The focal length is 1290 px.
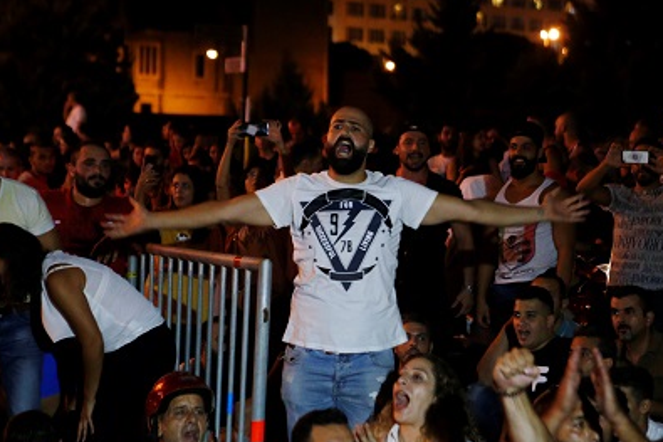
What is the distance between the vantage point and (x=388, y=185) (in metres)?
6.76

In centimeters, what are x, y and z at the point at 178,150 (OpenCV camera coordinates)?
(-208, -96, 1754)

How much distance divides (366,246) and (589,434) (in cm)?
152

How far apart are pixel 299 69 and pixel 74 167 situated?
62668mm

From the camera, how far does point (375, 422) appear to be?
259 inches

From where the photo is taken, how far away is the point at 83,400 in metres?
7.40

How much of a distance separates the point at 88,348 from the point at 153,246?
202 cm

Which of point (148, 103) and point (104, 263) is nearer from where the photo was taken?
point (104, 263)

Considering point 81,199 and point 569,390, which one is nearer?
point 569,390

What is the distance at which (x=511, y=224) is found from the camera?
658 centimetres

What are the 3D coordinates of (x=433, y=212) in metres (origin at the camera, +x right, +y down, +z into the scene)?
(0.54, -0.04, 6.74)

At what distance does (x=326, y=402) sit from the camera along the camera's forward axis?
6830mm

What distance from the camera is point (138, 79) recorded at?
70.7 meters

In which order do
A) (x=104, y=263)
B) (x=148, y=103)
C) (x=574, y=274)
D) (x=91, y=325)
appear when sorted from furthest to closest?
(x=148, y=103)
(x=574, y=274)
(x=104, y=263)
(x=91, y=325)

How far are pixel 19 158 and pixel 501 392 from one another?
9.44 m

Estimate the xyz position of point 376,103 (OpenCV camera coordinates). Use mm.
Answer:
(2635, -6833, 74818)

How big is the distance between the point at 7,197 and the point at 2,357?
0.99 meters

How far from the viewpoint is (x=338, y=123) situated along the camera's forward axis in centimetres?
673

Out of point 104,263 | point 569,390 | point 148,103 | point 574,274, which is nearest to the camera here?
point 569,390

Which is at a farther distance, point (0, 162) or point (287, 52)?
point (287, 52)

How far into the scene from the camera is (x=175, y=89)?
71.8 m

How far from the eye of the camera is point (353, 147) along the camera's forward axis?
6.67 meters

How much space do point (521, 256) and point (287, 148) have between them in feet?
6.46
